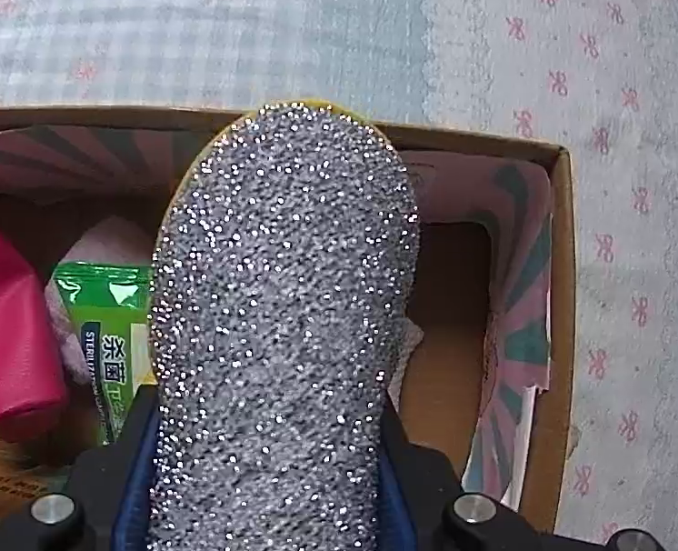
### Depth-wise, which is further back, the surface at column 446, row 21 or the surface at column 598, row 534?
The surface at column 446, row 21

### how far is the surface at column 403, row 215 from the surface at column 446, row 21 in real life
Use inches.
~9.5 in

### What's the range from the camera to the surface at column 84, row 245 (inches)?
~9.7 in

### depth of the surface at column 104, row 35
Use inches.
~12.0 in

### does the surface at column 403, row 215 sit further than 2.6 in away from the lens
Yes

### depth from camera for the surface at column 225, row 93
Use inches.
~11.7 in

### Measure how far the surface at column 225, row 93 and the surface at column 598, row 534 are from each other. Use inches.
~12.7 in

